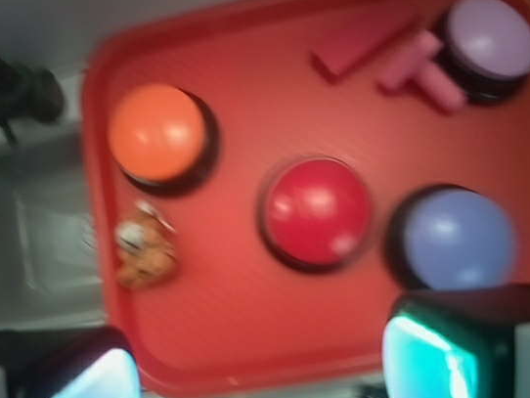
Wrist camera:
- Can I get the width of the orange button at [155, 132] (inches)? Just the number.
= 2.8
